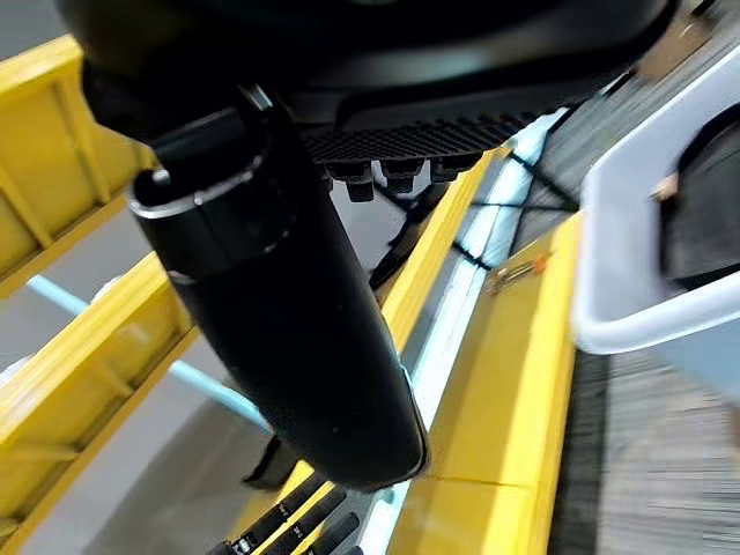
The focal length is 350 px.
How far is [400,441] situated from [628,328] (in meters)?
0.416

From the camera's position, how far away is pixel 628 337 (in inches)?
15.07

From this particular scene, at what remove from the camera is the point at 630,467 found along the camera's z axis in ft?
2.390

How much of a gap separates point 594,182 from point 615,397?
56.7 centimetres

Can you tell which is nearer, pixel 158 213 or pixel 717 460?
pixel 158 213

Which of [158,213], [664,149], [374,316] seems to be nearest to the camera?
[158,213]

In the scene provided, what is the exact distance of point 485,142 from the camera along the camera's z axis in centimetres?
6.7

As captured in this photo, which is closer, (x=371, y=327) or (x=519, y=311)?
(x=371, y=327)

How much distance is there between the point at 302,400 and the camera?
2.47 inches

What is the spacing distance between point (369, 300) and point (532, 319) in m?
1.029

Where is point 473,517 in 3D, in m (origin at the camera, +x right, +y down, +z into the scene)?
(0.229, 0.504, 0.763)

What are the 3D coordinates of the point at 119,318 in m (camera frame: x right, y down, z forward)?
(-0.339, 0.043, 0.478)

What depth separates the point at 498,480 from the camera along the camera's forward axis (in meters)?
0.761

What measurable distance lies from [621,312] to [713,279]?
9.6 cm

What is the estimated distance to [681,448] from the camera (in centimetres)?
66.9

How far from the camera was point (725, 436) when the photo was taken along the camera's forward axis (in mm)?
614

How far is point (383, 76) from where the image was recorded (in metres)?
0.046

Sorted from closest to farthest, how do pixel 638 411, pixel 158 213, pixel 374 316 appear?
pixel 158 213, pixel 374 316, pixel 638 411

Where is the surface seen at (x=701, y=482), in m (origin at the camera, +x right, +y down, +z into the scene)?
(0.590, 0.348, 0.608)

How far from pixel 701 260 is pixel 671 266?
57 millimetres

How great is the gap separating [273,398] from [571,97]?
0.067 meters

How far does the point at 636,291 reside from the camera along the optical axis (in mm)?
445
